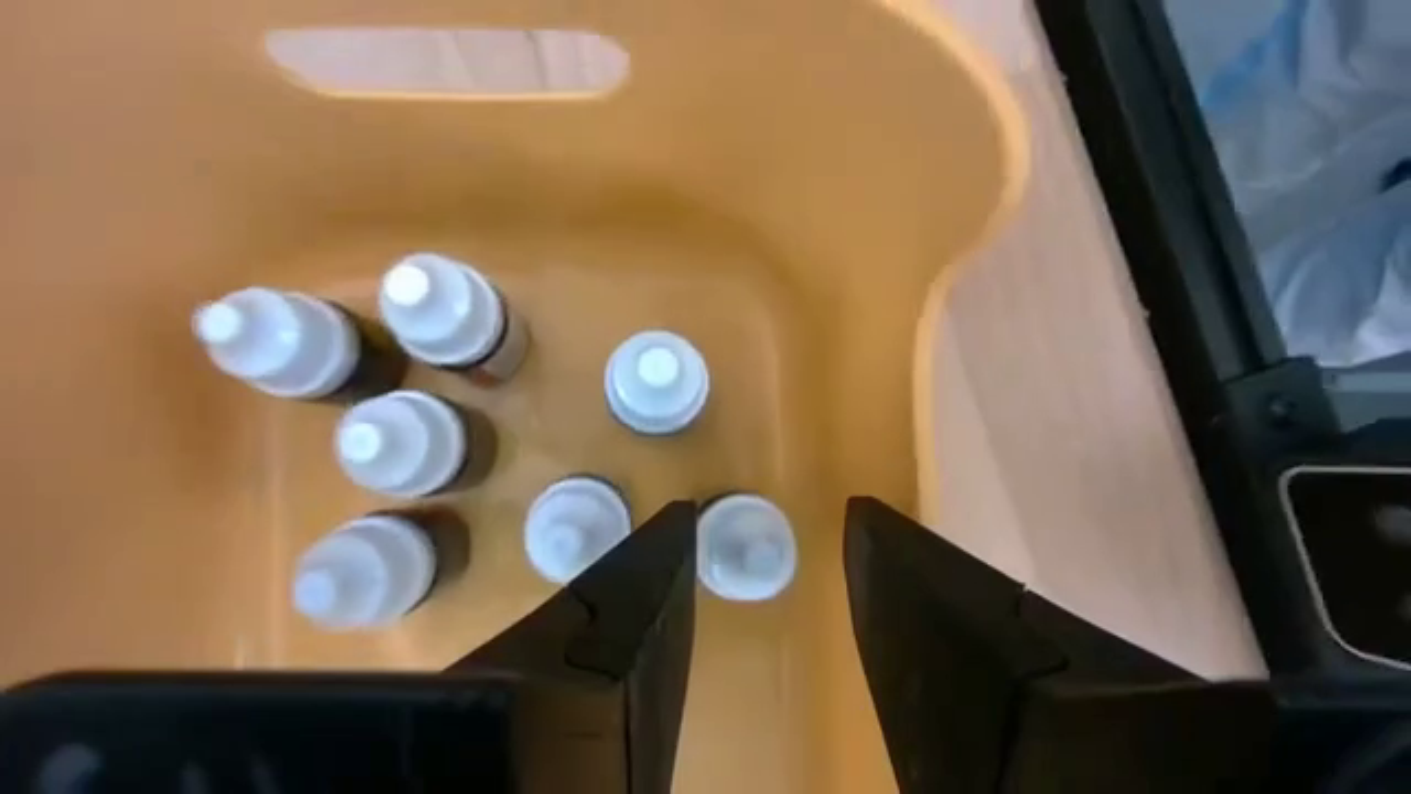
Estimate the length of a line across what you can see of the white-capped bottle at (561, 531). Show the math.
True size ≈ 1.7 cm
Opposite edges: (529, 557), (616, 489)
Size in the image = √((616 - 529)² + (557 - 489)²) = 110 px
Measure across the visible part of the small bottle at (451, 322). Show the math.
True size ≈ 1.7 cm
Opposite edges: (433, 365), (474, 269)
Size in the image = √((474 - 433)² + (365 - 269)²) = 104 px
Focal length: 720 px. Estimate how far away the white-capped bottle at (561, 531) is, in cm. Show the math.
Distance from the camera = focal length · true size / size in the image = 720 · 1.7 / 110 = 11.1 cm
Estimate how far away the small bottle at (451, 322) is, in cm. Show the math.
Distance from the camera = focal length · true size / size in the image = 720 · 1.7 / 104 = 11.8 cm
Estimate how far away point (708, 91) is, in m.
0.108
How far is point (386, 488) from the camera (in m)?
0.114
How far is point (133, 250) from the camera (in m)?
0.114
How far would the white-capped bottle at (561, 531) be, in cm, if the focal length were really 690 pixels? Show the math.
Distance from the camera = focal length · true size / size in the image = 690 · 1.7 / 110 = 10.7 cm
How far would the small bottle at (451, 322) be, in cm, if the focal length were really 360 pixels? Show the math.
Distance from the camera = focal length · true size / size in the image = 360 · 1.7 / 104 = 5.9 cm
